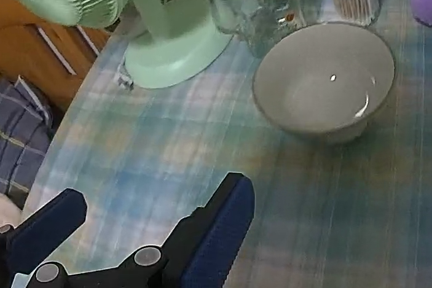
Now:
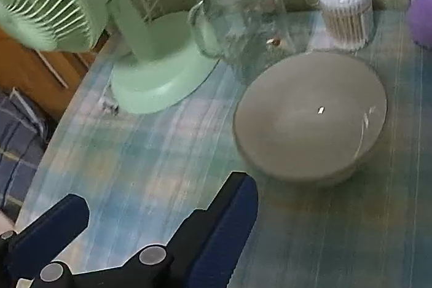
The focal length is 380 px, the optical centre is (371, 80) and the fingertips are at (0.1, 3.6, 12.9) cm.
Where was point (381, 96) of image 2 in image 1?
[389, 60]
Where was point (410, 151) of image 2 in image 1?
[415, 115]
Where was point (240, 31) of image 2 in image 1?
[254, 9]
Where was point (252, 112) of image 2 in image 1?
[270, 75]
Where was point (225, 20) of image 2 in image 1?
[239, 0]
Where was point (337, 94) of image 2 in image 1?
[347, 61]
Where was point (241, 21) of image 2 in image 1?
[255, 0]
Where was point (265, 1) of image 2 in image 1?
out of view
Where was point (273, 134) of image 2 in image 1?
[289, 96]
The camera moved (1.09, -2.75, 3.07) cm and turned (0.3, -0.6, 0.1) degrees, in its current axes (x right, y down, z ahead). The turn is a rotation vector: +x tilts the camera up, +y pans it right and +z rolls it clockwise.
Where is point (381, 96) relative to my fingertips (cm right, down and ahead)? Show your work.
Match in image 1: (389, 60)
Lens distortion: small
Without the rotation = (389, 60) rotated by (-0.3, 0.6, -0.1) degrees = (393, 62)
Parallax in y = 62 - 96 = -34 px
Pixels from centre = 62 - 80 = -18 px
Depth = (focal length * move down - pixels from centre * move ahead) / parallax = (380 * (-2.75) - (-18) * 3.07) / (-34) = (-1045 - (-55.26)) / (-34) = -989.74 / (-34) = 29.1 cm
Right of the camera = (x - centre x) * depth / focal length = (381 - 371) * 29.1 / 380 = 0.8 cm
Down from the camera = (y - centre y) * depth / focal length = (96 - 80) * 29.1 / 380 = 1.2 cm
From the fingertips = (right, down, depth) - fingertips = (0.8, 1.2, 29.1) - (0.1, 3.6, 12.9) = (0.7, -2.4, 16.2) cm
Between the fingers? no
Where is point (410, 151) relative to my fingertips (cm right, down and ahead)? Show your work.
Match in image 1: (415, 115)
Lens distortion: small
Without the rotation = (415, 115) rotated by (-0.3, 0.6, -0.1) degrees = (419, 117)
Parallax in y = 117 - 151 = -34 px
Pixels from centre = 117 - 80 = 37 px
Depth = (focal length * move down - pixels from centre * move ahead) / parallax = (380 * (-2.75) - 37 * 3.07) / (-34) = (-1045 - 113.59) / (-34) = -1158.59 / (-34) = 34.1 cm
Right of the camera: about 3.6 cm
Down from the camera: about 6.5 cm
From the fingertips = (right, down, depth) - fingertips = (3.6, 6.5, 34.1) - (0.1, 3.6, 12.9) = (3.5, 2.9, 21.2) cm
Between the fingers? no
